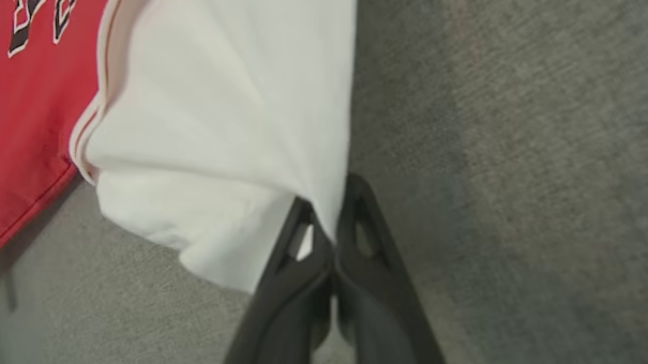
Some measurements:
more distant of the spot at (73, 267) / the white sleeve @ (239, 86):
The spot at (73, 267).
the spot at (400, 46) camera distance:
0.11 m.
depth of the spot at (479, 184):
0.10 m.
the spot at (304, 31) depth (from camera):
0.11 m.
